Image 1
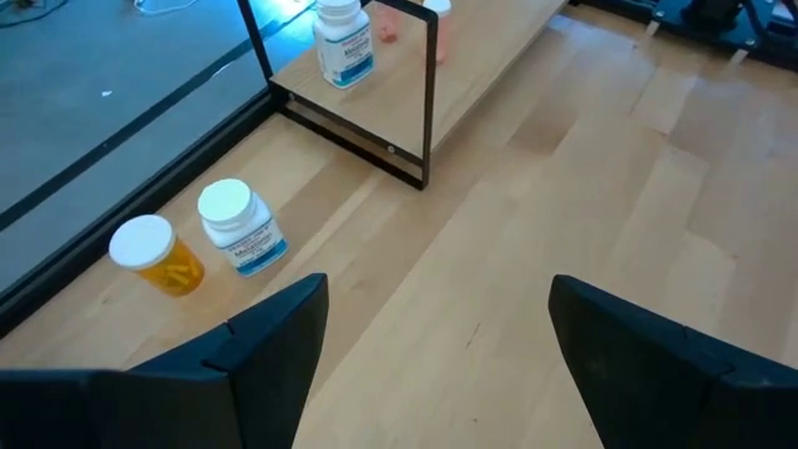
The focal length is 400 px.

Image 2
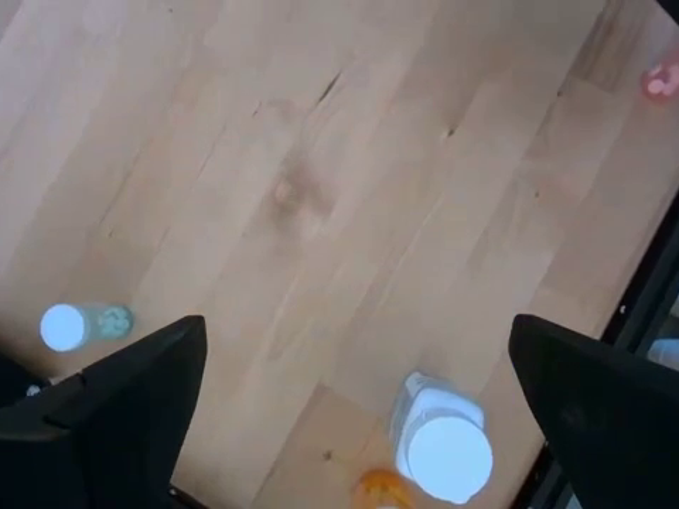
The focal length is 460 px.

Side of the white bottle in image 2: left.
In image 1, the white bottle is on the left.
